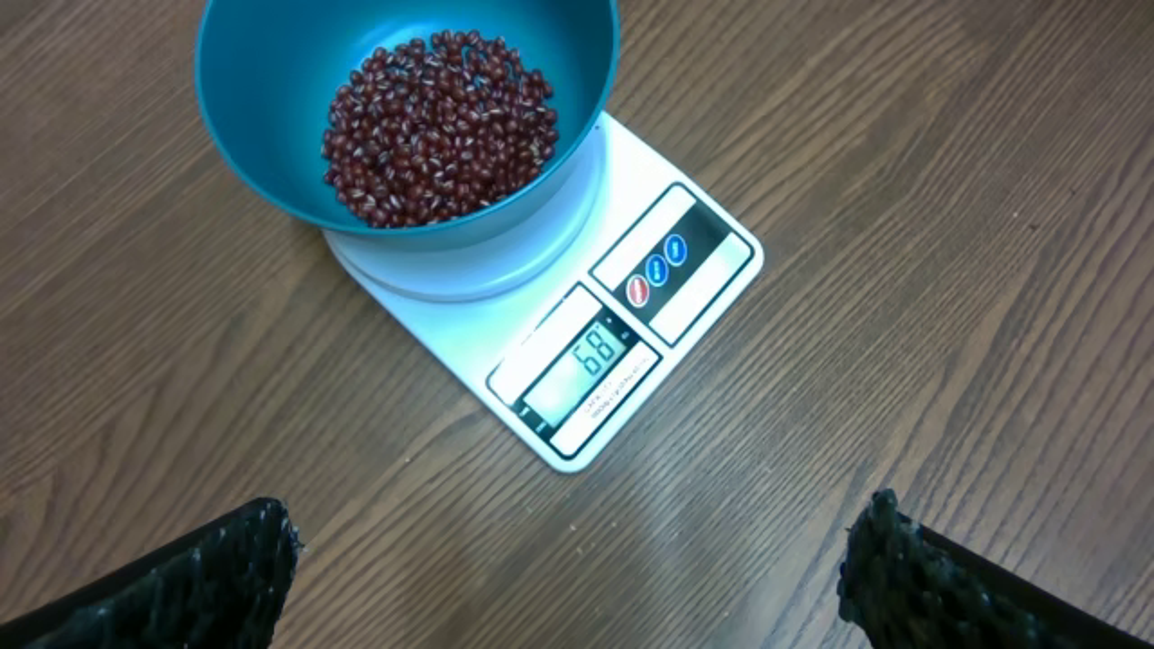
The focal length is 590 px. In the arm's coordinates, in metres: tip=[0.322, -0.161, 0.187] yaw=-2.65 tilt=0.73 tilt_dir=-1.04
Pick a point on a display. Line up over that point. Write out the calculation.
Display: at (595, 352)
Where the gripper would land: (590, 504)
Offset right in the picture ≈ 0.002 m
Offset up in the picture ≈ 0.069 m
Picture right, in the arm's axes = (cos(yaw), sin(yaw)) = (cos(-2.65), sin(-2.65)) = (-0.882, -0.472)
Picture up, in the arm's axes = (-sin(yaw), cos(yaw)) = (0.472, -0.882)
Move = offset right × picture right + offset up × picture up = 0.002 × (-0.882, -0.472) + 0.069 × (0.472, -0.882) = (0.031, -0.062) m
Target = tip + move = (0.322, -0.161) + (0.031, -0.062) = (0.353, -0.223) m
Length of the move = √(0.031² + (-0.062)²) = 0.069 m
Lined up already (within 0.02 m)? 0.069 ≥ 0.02, so no
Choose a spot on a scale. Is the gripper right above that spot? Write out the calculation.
Scale: at (563, 312)
Where the gripper would land: (590, 504)
Offset right in the picture ≈ -0.014 m
Offset up in the picture ≈ 0.088 m
Picture right, in the arm's axes = (cos(yaw), sin(yaw)) = (cos(-2.65), sin(-2.65)) = (-0.882, -0.472)
Picture up, in the arm's axes = (-sin(yaw), cos(yaw)) = (0.472, -0.882)
Move = offset right × picture right + offset up × picture up = -0.014 × (-0.882, -0.472) + 0.088 × (0.472, -0.882) = (0.054, -0.071) m
Target = tip + move = (0.322, -0.161) + (0.054, -0.071) = (0.376, -0.232) m
Length of the move = √(0.054² + (-0.071)²) = 0.089 m
Lined up (within 0.02 m)? 0.089 ≥ 0.02, so no
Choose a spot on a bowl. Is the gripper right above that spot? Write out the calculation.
Bowl: at (282, 47)
Where the gripper would land: (590, 504)
Offset right in the picture ≈ -0.142 m
Offset up in the picture ≈ 0.199 m
Picture right, in the arm's axes = (cos(yaw), sin(yaw)) = (cos(-2.65), sin(-2.65)) = (-0.882, -0.472)
Picture up, in the arm's axes = (-sin(yaw), cos(yaw)) = (0.472, -0.882)
Move = offset right × picture right + offset up × picture up = -0.142 × (-0.882, -0.472) + 0.199 × (0.472, -0.882) = (0.219, -0.108) m
Target = tip + move = (0.322, -0.161) + (0.219, -0.108) = (0.541, -0.269) m
Length of the move = √(0.219² + (-0.108)²) = 0.244 m
Lined up (within 0.02 m)? 0.244 ≥ 0.02, so no
